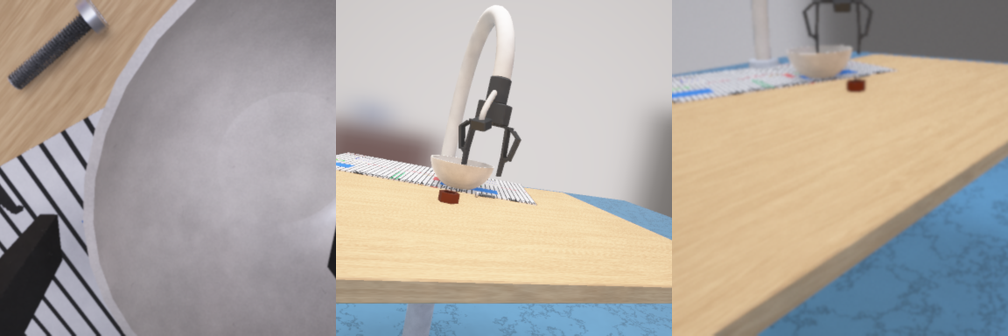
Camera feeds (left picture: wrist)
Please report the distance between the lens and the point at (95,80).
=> Approx. 153 mm.
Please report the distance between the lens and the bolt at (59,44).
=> Approx. 137 mm.
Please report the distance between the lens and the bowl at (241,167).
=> Approx. 160 mm.
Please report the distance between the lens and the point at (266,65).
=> Approx. 141 mm.
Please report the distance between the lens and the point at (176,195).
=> Approx. 153 mm.
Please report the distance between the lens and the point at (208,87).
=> Approx. 138 mm.
